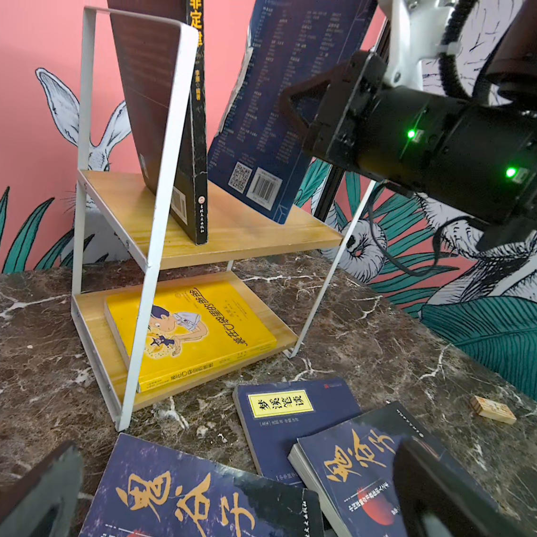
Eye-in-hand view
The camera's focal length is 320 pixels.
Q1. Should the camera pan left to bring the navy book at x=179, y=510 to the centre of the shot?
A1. yes

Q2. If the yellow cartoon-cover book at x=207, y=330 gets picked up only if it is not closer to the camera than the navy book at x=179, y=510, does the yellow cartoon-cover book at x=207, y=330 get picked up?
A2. yes

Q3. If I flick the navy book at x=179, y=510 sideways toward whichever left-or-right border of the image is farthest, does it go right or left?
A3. right

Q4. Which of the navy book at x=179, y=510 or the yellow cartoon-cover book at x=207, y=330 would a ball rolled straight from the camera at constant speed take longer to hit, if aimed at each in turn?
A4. the yellow cartoon-cover book

